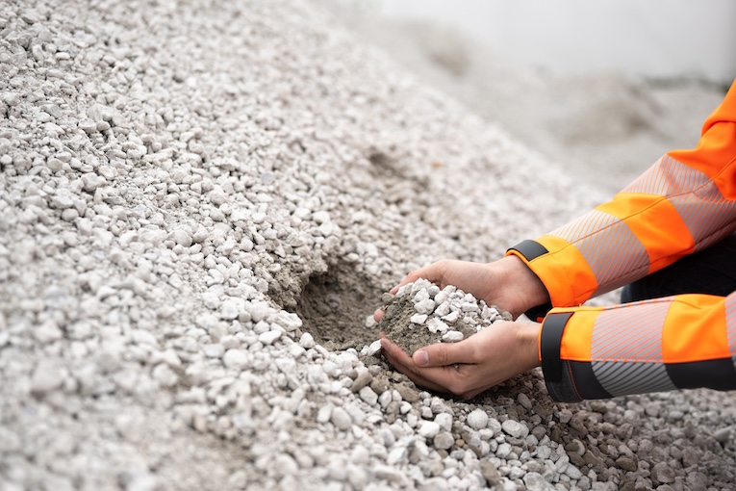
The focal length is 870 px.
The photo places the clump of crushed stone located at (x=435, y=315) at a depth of 91cm.
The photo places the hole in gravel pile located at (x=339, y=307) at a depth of 101cm.
